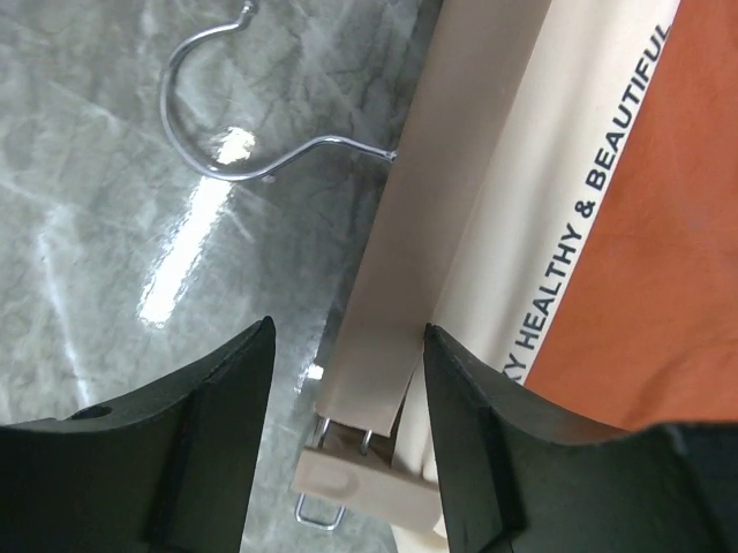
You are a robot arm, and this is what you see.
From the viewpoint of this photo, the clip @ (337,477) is 16.4 centimetres away.
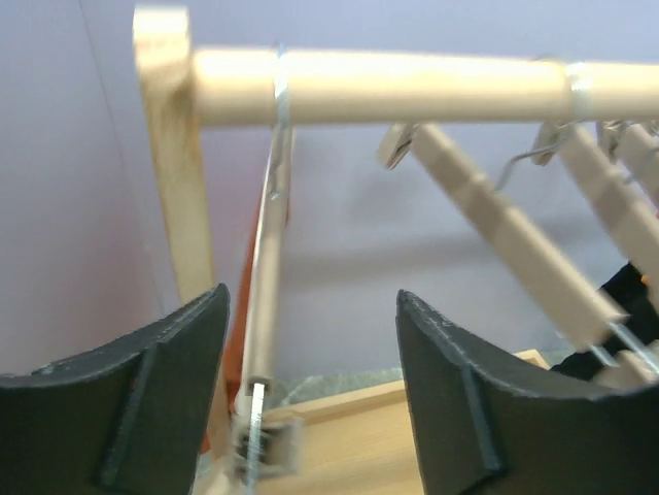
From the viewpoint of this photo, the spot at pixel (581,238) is 59.0 centimetres away.
